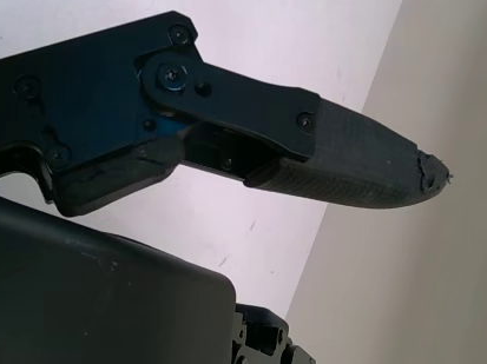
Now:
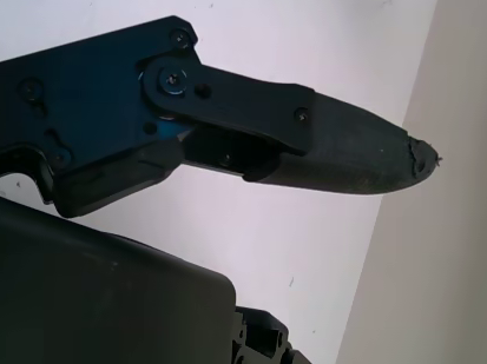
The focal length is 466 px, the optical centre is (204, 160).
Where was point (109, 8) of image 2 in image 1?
out of view
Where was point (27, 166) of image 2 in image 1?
on the gripper
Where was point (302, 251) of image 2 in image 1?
[264, 197]
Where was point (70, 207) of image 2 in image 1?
on the gripper
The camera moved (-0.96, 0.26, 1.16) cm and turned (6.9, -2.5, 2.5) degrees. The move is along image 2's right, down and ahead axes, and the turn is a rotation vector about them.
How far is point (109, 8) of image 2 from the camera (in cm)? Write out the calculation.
Match in image 1: out of view, so can't triangulate
Depth ≈ 21.0 cm
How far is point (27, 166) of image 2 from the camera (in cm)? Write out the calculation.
Match in image 1: it moves with the camera, so can't triangulate
Depth ≈ 7.9 cm
